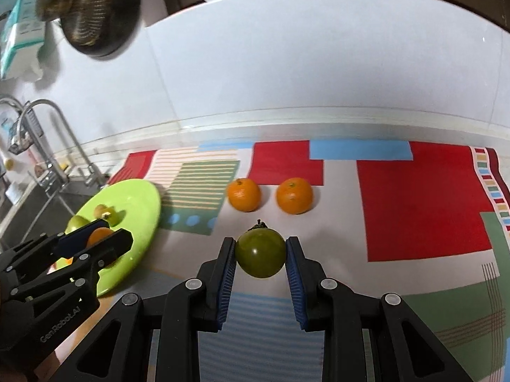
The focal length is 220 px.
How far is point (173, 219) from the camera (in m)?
0.271
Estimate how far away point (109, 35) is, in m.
0.229
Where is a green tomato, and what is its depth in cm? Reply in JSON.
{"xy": [260, 249], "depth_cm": 10.5}
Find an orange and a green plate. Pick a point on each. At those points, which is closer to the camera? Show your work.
Orange: pixel (295, 195), depth ≈ 22.6 cm
Green plate: pixel (136, 197), depth ≈ 30.3 cm
Compare the depths: 22.6 < 30.3
Closer to the camera: orange
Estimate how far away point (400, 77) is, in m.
0.234
